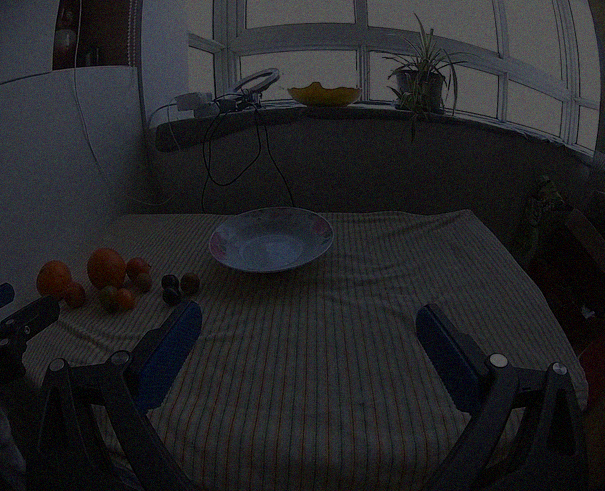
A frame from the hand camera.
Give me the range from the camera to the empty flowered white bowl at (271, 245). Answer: 39.1cm.
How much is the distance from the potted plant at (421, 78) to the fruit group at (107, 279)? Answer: 70.6cm.
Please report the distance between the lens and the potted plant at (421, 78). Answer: 45.1cm.
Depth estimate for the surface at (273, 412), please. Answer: 17.9cm.
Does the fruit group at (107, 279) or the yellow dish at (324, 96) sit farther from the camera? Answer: The yellow dish.
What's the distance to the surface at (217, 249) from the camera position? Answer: 34.9cm.
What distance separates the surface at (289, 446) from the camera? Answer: 15.2cm.
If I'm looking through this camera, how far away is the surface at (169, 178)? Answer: 66.6cm.
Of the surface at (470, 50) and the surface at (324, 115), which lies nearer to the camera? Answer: The surface at (324, 115).
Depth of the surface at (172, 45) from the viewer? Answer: 60.3cm.
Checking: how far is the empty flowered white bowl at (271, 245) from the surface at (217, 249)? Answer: 8.2cm.
